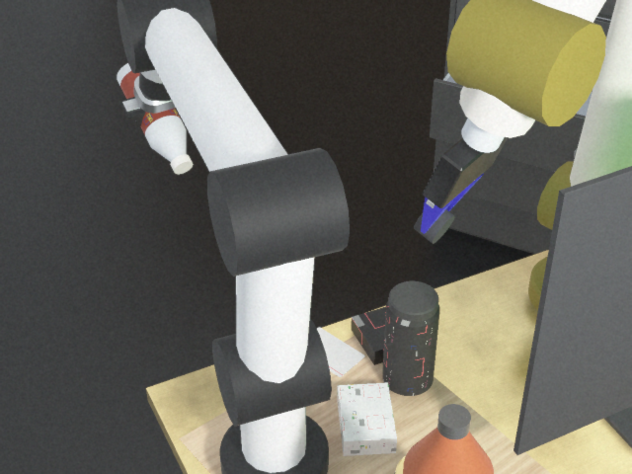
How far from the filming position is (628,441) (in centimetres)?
137.7

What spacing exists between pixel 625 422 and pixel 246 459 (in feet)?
1.60

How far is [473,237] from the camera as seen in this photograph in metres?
2.79

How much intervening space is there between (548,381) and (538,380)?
1.7 centimetres

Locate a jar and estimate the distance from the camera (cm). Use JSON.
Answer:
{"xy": [411, 338], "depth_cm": 136.7}

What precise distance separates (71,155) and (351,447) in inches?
75.77

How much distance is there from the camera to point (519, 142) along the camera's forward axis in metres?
2.41

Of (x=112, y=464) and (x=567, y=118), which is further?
(x=112, y=464)

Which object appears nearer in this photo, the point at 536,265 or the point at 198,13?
the point at 198,13

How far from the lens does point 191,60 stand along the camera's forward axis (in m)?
1.27

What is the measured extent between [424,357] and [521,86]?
0.53 meters

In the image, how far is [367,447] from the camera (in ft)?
4.46

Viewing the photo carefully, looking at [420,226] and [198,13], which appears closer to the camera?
[420,226]

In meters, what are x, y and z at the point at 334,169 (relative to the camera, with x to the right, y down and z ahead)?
(0.017, -0.063, 1.018)

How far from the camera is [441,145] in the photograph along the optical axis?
257.2cm

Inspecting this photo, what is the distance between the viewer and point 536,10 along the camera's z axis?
96.4cm

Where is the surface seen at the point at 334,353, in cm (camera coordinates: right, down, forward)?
(2.5, 16.0, 150.4)

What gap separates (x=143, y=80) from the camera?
1.52 metres
